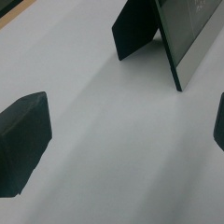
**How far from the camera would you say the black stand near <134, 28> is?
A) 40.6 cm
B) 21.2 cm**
B) 21.2 cm

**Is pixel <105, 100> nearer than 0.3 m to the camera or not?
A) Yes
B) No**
A) Yes

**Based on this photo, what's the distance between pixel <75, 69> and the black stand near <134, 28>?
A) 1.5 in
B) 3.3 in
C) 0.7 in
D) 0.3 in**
B) 3.3 in

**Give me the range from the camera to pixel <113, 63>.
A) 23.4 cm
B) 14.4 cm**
A) 23.4 cm

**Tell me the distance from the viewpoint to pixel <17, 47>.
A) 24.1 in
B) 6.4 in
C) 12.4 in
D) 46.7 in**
C) 12.4 in

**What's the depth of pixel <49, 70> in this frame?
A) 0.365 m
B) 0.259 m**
B) 0.259 m

